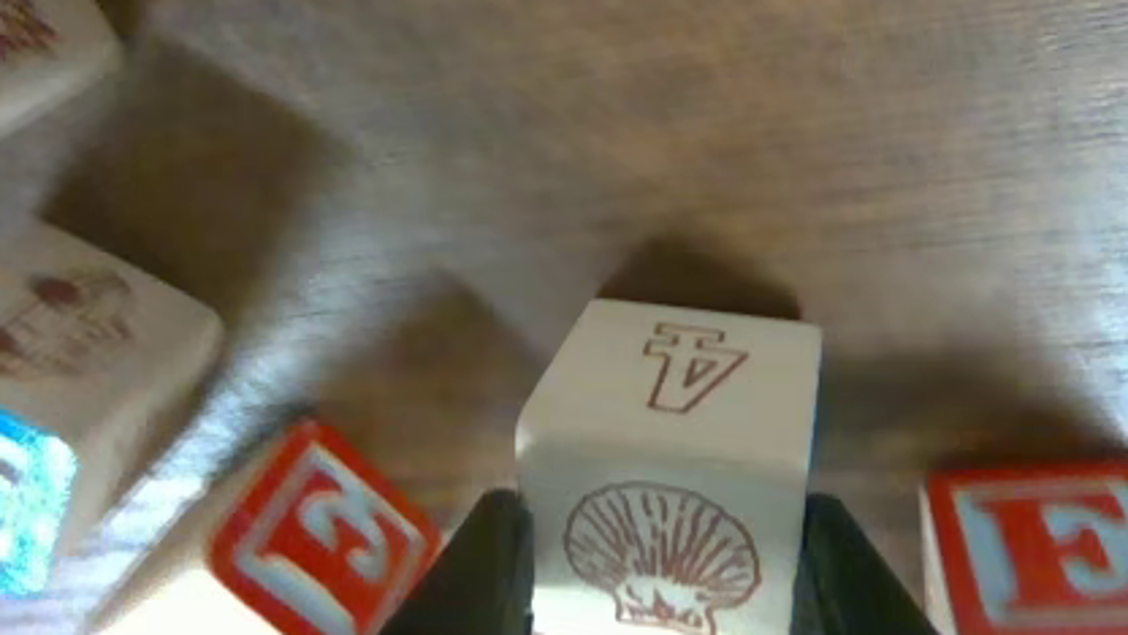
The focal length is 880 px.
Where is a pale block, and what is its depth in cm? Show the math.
Pixel: (662, 432)
Opposite edges: (519, 468), (805, 501)
Apparent size = sqrt((805 - 519)^2 + (501 - 468)^2) = 288 px
True size: about 2.9 cm
Distance = focal length * true size / apparent size = 880 * 2.9 / 288 = 8.9 cm
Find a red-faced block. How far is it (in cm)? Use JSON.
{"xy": [1080, 609], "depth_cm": 9.8}
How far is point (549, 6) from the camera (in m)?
0.104
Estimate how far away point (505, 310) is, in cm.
12.0
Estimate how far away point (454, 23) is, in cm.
10.6
